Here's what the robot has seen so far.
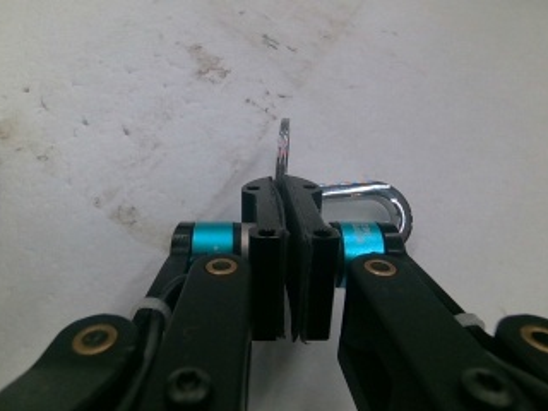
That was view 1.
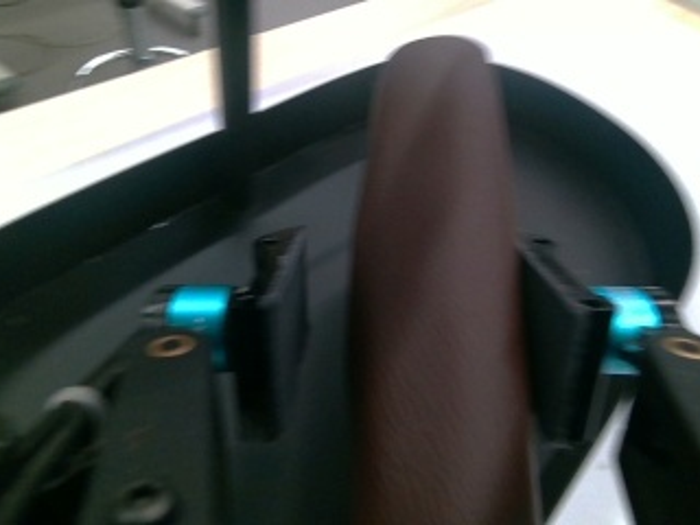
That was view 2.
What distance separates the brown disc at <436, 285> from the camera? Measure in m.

Somewhere near 0.085 metres.

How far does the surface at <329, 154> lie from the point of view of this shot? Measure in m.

About 0.210 metres.

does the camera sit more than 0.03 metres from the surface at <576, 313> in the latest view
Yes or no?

Yes

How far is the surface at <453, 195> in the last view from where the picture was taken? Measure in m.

It's roughly 0.094 metres from the lens.

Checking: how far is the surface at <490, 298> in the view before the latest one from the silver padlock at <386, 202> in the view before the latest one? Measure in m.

It's about 0.048 metres.

